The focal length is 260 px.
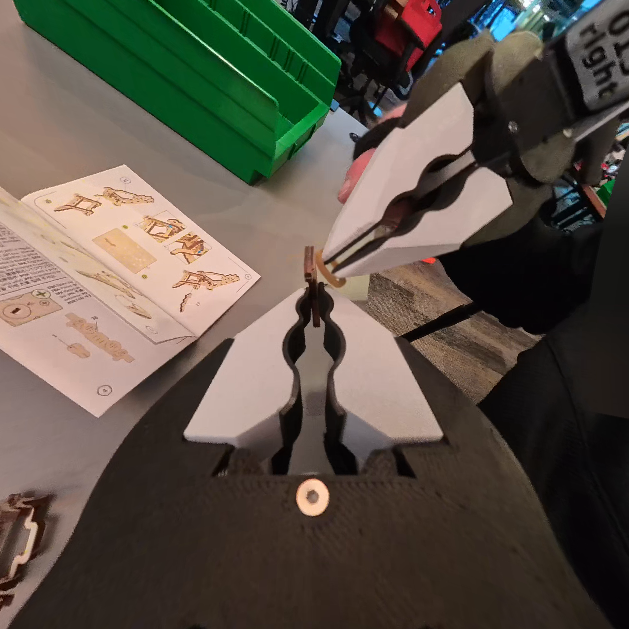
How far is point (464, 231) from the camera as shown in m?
0.12

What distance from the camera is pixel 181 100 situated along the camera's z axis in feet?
0.87

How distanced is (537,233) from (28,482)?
412mm

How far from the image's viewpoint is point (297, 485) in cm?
5.1

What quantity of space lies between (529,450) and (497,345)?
1.94 m

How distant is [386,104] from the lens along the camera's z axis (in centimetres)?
276.3

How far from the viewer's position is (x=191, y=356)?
0.21 m

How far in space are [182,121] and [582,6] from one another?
5984 millimetres

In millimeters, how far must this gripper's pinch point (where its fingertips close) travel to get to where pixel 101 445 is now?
163

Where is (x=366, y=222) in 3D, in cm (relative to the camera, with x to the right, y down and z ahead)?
(2.2, -3.8, 11.0)

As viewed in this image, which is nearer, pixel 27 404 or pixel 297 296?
pixel 297 296

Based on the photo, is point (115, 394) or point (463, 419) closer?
point (463, 419)

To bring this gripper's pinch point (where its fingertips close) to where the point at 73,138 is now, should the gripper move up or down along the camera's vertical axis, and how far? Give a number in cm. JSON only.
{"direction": "up", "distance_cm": 14.3}

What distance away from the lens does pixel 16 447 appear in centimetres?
14.6

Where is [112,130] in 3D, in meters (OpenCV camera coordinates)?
(-0.200, -0.182, 0.261)

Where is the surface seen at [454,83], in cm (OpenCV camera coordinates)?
(6.3, -10.4, 11.9)

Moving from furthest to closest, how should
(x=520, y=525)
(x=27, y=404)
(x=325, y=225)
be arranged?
1. (x=325, y=225)
2. (x=27, y=404)
3. (x=520, y=525)

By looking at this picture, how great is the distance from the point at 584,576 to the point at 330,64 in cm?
53.8

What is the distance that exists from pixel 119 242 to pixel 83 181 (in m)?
0.07

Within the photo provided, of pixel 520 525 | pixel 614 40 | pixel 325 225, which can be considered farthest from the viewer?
pixel 325 225

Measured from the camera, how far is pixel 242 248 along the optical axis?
27.5 centimetres

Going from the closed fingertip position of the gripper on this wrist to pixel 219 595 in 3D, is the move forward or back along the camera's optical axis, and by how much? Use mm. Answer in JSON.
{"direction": "back", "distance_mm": 113}

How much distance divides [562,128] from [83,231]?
320 mm

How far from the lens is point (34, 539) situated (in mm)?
129

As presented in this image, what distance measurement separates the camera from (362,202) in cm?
11.2

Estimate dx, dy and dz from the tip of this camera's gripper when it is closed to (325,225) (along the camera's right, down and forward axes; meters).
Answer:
(0.015, -0.104, 0.203)
